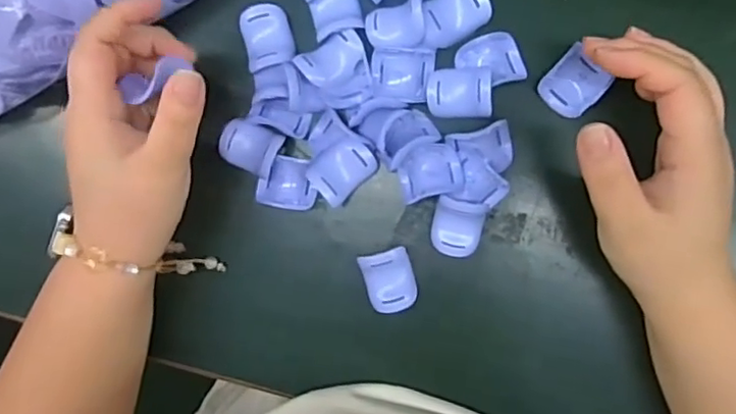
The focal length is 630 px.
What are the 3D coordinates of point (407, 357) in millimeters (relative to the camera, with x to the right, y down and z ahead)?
(24, 94, 393)

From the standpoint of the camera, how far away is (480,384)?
38.6 centimetres

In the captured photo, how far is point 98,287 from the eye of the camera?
333 millimetres

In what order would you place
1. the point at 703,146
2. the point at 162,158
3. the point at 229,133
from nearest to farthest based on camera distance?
1. the point at 703,146
2. the point at 162,158
3. the point at 229,133

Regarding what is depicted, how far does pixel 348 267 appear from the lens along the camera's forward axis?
394 mm

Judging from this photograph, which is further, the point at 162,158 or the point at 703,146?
the point at 162,158

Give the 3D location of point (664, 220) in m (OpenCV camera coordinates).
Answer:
(0.139, 0.006, 0.296)

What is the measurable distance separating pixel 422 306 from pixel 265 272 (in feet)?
0.331

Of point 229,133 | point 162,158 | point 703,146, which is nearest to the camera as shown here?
point 703,146

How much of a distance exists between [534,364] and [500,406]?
0.033 m

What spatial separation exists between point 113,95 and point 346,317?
0.187 m

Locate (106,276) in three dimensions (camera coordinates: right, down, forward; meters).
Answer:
(-0.139, 0.037, 0.334)

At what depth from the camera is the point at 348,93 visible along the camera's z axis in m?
0.376

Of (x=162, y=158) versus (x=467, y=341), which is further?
(x=467, y=341)

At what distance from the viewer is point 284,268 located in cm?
39.8

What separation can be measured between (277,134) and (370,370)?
0.158 metres

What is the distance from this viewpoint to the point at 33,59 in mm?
381

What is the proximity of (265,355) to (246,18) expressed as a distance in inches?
8.21

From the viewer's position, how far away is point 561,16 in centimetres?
38.0

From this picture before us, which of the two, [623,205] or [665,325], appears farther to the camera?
[665,325]

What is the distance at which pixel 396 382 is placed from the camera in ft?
1.298

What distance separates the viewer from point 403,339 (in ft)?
1.290

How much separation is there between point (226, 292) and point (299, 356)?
6.1cm
